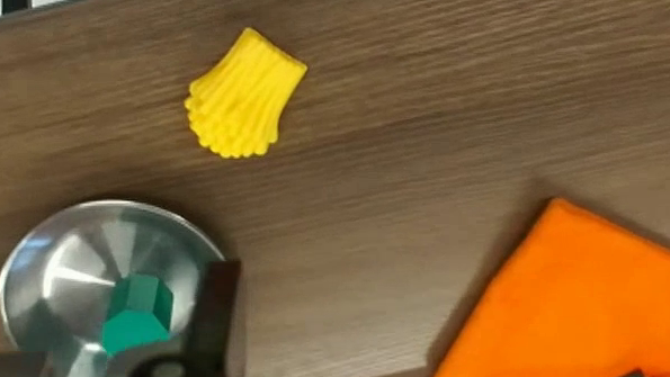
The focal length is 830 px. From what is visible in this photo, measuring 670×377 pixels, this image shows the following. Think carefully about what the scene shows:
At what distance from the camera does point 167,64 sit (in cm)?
45.3

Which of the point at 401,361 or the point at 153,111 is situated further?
the point at 401,361

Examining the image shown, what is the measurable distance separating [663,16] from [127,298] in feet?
1.127

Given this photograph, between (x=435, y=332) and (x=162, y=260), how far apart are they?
7.21 inches

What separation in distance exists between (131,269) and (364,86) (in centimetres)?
17.7

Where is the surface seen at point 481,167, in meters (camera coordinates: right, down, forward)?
(0.088, -0.013, 0.496)

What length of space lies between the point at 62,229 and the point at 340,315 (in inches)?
7.08

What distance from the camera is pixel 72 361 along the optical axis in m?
0.515

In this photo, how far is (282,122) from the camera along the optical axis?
1.554 ft

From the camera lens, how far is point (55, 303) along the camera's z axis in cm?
49.9

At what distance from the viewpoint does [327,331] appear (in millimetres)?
534

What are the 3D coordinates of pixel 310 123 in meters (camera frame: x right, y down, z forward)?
(-0.014, -0.037, 0.475)

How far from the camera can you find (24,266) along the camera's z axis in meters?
0.480

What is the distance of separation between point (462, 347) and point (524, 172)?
124mm

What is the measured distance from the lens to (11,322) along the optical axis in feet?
1.604

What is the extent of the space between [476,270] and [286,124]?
0.156 meters

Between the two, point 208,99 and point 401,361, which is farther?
point 401,361

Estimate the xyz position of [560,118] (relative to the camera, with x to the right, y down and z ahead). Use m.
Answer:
(0.132, -0.041, 0.487)

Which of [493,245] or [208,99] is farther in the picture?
[493,245]

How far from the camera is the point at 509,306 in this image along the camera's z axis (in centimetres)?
52.9

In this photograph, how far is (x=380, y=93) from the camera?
18.58 inches
